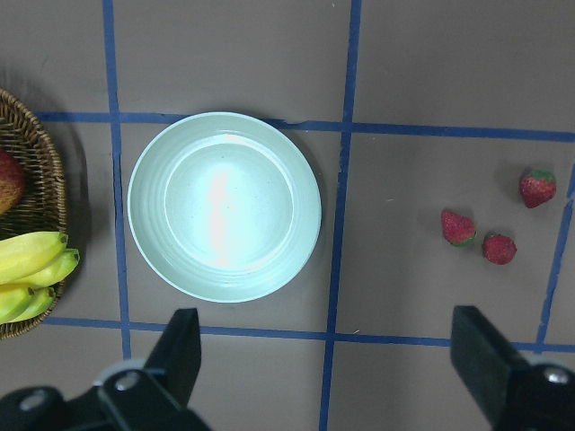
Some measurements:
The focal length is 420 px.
* **left or right from the fingertips to the plate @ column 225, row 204:** left
* **remaining stroke from the jaw tips to the plate (mm):** 281
